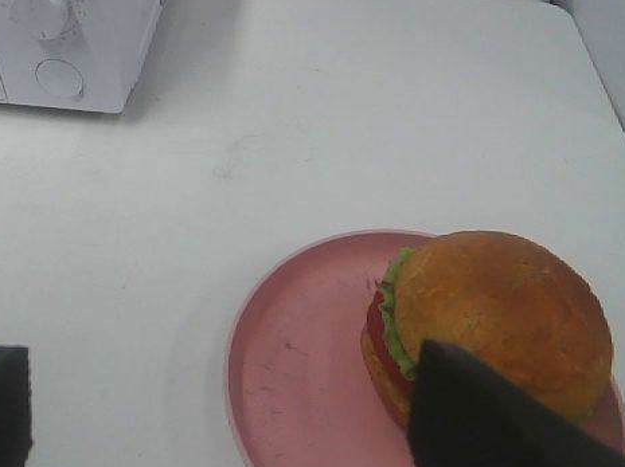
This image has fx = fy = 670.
[INFO] viewer distance to the burger at <488, 291>: 314 millimeters
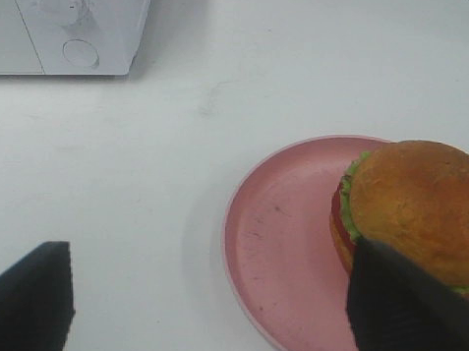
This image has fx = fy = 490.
[INFO] viewer distance to the knob at <62, 3>: 447 millimeters
